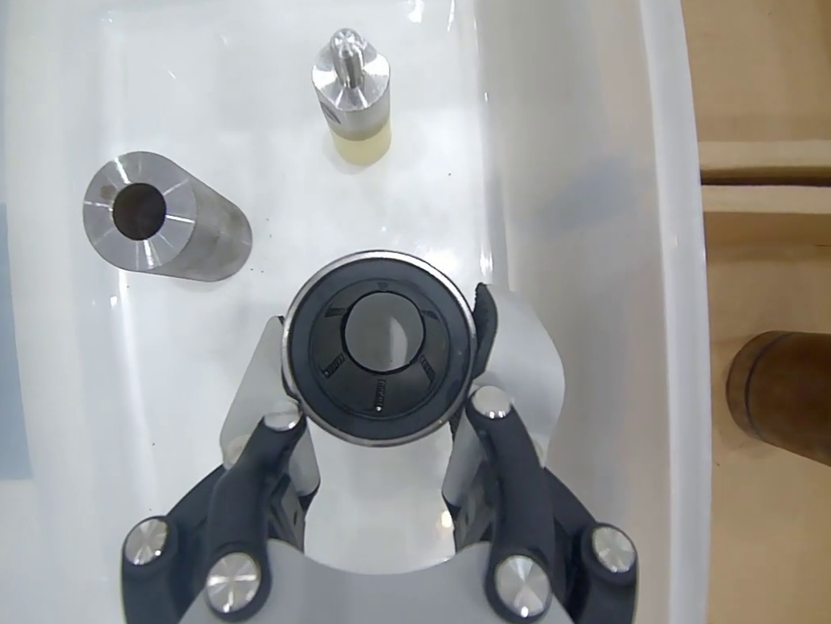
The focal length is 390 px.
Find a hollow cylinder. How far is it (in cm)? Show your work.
Position in the image: (166, 228)
Opposite edges: (159, 275), (175, 163)
Size in pixels = √((175 - 159)² + (275 - 163)²) = 113 px
True size ≈ 3.6 cm
Distance = focal length × true size / size in pixels = 390 × 3.6 / 113 = 12.4 cm
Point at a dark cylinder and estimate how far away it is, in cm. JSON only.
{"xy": [816, 401], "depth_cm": 12.9}
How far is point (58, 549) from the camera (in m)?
0.17
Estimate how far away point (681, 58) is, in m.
0.07
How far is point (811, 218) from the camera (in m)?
0.11
